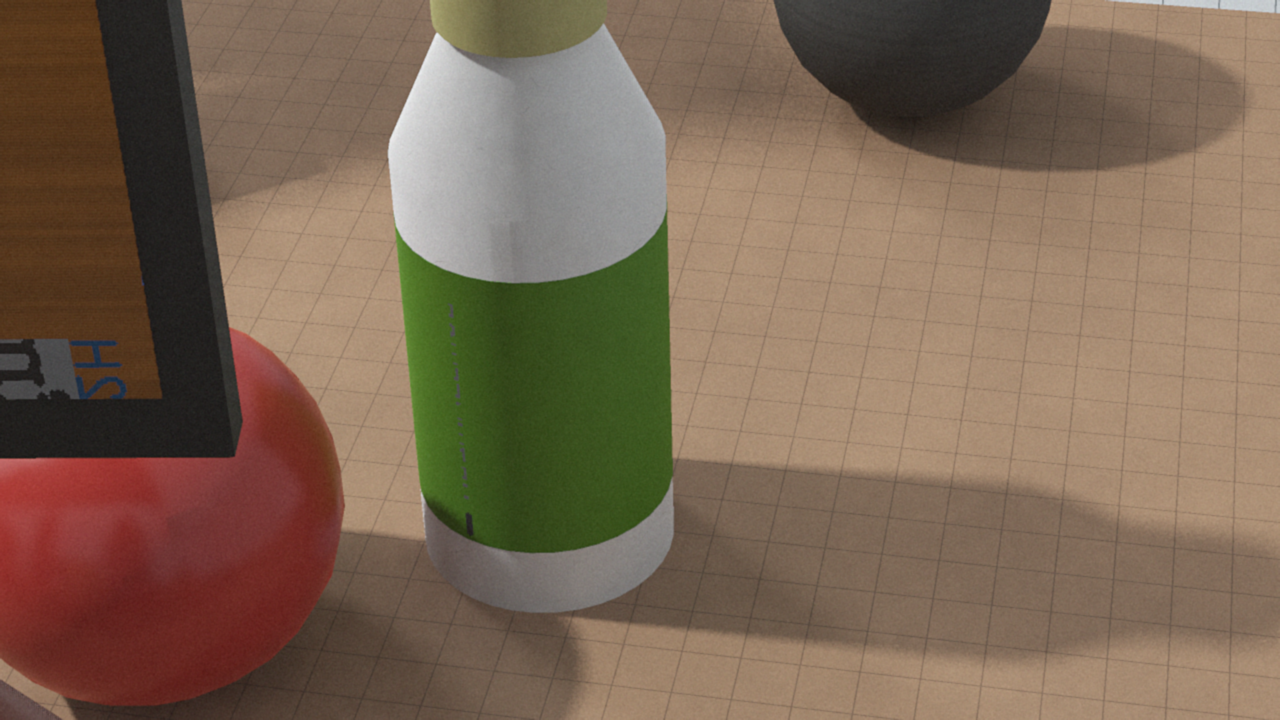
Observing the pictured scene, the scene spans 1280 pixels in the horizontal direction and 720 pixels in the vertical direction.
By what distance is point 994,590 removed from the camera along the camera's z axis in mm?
502

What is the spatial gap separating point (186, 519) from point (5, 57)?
124mm

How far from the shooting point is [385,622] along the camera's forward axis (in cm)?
49.8

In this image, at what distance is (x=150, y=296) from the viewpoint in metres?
0.360

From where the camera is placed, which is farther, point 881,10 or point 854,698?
point 881,10

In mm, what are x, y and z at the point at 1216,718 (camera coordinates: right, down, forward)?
(103, 64, 473)

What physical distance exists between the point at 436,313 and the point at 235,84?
0.212 meters

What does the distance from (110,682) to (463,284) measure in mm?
92

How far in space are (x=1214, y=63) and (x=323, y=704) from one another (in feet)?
0.979

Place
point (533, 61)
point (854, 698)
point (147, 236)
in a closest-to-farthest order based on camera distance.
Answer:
point (147, 236) < point (533, 61) < point (854, 698)

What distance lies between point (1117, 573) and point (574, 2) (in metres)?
0.159

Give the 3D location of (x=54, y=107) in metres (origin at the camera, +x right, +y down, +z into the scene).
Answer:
(-0.076, -0.033, 0.342)

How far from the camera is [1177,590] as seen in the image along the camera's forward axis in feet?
1.641

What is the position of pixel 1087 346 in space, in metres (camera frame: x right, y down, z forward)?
(0.095, -0.003, 0.563)

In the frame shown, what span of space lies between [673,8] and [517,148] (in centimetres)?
24.8

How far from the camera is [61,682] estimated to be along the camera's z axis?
1.499 feet

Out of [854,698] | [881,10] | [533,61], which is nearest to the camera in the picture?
[533,61]

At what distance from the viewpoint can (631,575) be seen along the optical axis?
0.502m

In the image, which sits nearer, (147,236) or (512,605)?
(147,236)

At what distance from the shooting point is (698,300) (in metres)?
0.579

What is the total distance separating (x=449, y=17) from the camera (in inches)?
17.27

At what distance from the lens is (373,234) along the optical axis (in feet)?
1.979
